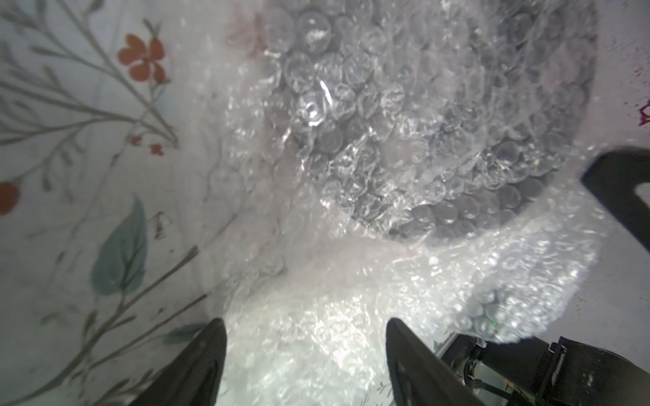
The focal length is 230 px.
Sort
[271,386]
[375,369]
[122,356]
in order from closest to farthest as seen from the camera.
[122,356] → [271,386] → [375,369]

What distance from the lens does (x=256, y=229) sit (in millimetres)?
92

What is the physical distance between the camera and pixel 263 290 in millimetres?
101

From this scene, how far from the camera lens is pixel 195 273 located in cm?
8.3

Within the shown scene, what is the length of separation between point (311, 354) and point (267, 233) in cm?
7.4

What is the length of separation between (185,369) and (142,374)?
0.03m

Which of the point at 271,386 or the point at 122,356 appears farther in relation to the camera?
the point at 271,386

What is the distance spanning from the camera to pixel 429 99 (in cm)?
9.4

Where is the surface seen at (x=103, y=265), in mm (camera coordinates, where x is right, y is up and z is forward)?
(-63, -18, 69)

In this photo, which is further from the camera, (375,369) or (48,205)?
(375,369)

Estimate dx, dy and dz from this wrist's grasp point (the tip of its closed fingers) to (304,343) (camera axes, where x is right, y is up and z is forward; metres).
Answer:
(-0.004, -0.021, 0.025)

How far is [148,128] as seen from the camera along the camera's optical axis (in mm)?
68

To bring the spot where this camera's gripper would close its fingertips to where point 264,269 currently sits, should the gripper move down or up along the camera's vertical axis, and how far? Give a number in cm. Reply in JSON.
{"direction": "up", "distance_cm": 2.3}

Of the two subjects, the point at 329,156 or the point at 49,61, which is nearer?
the point at 49,61

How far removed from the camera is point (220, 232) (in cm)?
8.6

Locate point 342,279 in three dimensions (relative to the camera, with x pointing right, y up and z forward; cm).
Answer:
(1.6, -4.0, 12.3)

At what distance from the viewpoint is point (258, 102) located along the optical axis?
0.259ft

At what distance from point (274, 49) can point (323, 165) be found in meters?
0.04

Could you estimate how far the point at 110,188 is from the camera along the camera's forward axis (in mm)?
67

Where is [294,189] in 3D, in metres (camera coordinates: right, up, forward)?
(-0.007, 0.005, 0.094)

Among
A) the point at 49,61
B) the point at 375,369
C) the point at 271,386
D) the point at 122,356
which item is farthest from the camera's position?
the point at 375,369

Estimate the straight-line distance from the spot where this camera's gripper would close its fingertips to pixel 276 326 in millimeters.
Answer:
23

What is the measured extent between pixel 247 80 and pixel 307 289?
9.0 centimetres

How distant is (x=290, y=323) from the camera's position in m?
0.11

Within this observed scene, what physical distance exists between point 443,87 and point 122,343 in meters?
0.15

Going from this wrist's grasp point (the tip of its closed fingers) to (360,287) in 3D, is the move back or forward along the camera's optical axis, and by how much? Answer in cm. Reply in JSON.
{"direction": "forward", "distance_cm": 3.5}
